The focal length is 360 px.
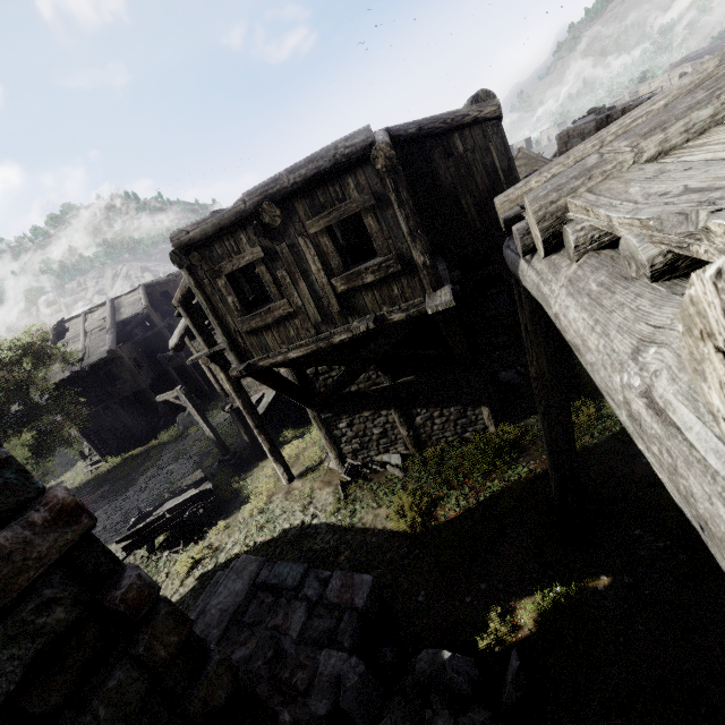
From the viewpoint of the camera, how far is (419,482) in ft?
32.4

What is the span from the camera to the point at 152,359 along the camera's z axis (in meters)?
28.1

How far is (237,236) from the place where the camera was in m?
7.05

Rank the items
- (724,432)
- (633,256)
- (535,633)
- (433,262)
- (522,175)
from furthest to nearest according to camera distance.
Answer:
(522,175)
(433,262)
(535,633)
(633,256)
(724,432)

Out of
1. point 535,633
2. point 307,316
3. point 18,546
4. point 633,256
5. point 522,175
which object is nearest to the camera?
point 633,256

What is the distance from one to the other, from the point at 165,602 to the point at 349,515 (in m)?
7.26

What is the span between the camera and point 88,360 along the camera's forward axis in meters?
23.4

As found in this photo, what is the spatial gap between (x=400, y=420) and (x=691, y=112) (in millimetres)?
9252

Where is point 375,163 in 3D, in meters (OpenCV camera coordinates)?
(0.22, -3.34, 6.09)

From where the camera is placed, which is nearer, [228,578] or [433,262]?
[433,262]

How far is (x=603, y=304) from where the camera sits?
5.20ft

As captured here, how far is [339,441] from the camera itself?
1152 centimetres

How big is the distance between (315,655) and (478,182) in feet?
31.0

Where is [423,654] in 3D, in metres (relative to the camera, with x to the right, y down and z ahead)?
(0.90, 4.31, 5.36)

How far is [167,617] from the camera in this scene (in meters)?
2.96

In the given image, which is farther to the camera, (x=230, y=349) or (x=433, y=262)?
(x=230, y=349)

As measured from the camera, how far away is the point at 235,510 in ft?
42.1

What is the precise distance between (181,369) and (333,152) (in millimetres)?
28071

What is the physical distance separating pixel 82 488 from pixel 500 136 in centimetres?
2907

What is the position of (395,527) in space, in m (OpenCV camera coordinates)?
(0.78, 3.84, 8.45)

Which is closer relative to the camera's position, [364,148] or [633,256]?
[633,256]

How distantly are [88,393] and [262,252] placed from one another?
2409cm

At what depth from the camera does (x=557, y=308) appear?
212 centimetres
